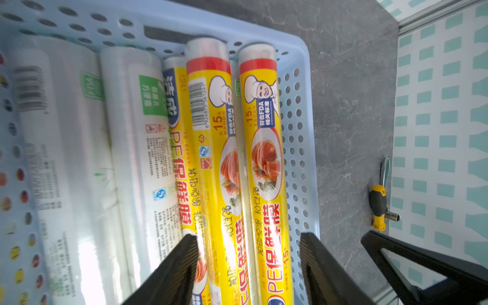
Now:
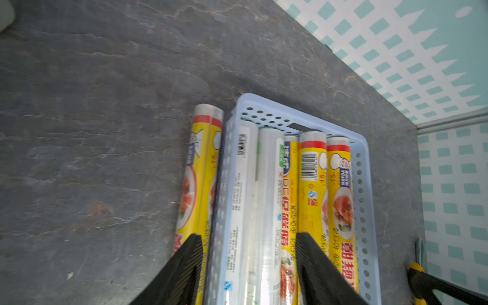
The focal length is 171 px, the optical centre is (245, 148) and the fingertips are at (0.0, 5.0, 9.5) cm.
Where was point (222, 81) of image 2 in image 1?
out of view
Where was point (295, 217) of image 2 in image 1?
[197, 185]
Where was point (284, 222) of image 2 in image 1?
[182, 194]
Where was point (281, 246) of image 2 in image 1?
[181, 225]
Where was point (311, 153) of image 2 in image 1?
[197, 83]
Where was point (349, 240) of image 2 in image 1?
[273, 201]
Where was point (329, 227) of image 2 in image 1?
[242, 191]
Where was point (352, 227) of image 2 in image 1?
[278, 182]
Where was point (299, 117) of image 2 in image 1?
[152, 12]
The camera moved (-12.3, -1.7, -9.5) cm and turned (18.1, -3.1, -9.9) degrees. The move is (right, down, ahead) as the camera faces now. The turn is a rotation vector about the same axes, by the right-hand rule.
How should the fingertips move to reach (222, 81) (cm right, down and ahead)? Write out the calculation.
Same point in image 1: out of view, so can't triangulate
Depth ≈ 28.4 cm
Right of the camera ≈ -3.9 cm
Down from the camera ≈ -10.4 cm
Offset = (right, down, depth) - fingertips = (-3.9, -10.4, 28.4) - (0.0, 5.0, 9.5) = (-3.9, -15.4, 18.9) cm
Between the fingers? no
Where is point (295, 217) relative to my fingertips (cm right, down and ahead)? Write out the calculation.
Same point in image 1: (197, 185)
Lens distortion: small
With the camera's turn undone = (197, 185) rotated by (-18.1, 3.1, 9.9) degrees = (191, 237)
Disparity in x = 191 - 295 = -104 px
Pixels from centre = 191 - 245 = -54 px
Depth = (focal length · move right - pixels from centre · move ahead) / disparity = (171 · (-12.3) - (-54) · (-9.5)) / (-104) = (-2103.3 - 513) / (-104) = -2616.3 / (-104) = 25.2 cm
Right of the camera ≈ 7.4 cm
Down from the camera ≈ 9.6 cm
Offset = (right, down, depth) - fingertips = (7.4, 9.6, 25.2) - (0.0, 5.0, 9.5) = (7.4, 4.6, 15.7) cm
Between the fingers? no
